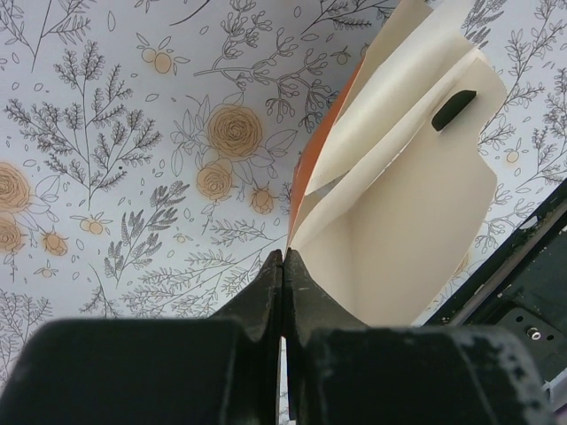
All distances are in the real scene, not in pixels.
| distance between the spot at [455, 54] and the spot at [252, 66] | 125 millimeters |
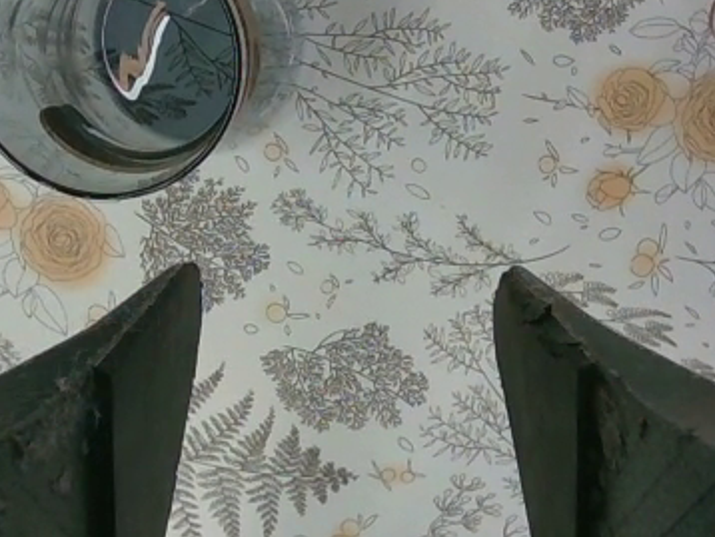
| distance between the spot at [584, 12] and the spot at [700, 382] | 257 millimeters |
